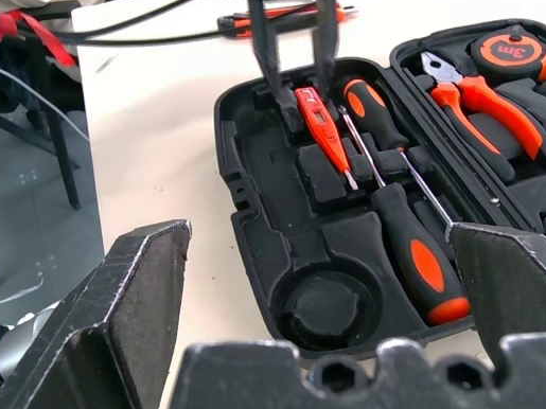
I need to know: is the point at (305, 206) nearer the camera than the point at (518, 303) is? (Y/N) N.
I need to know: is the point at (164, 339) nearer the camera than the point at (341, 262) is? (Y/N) Y.
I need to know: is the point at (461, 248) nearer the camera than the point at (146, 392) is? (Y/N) N.
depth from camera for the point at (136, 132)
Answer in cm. 38.1 cm.
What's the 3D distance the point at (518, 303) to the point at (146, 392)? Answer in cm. 6.5 cm.
